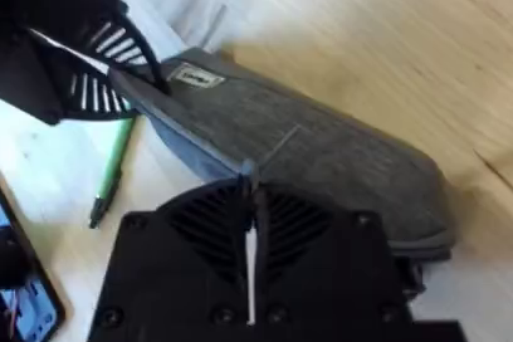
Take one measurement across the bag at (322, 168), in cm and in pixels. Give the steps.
True size ≈ 21.4 cm
Endpoints: (111, 70), (454, 230)
Size in pixels = √((454 - 111)² + (230 - 70)²) = 378 px
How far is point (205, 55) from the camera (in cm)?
33.8
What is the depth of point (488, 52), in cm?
25.5
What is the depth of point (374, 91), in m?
0.290
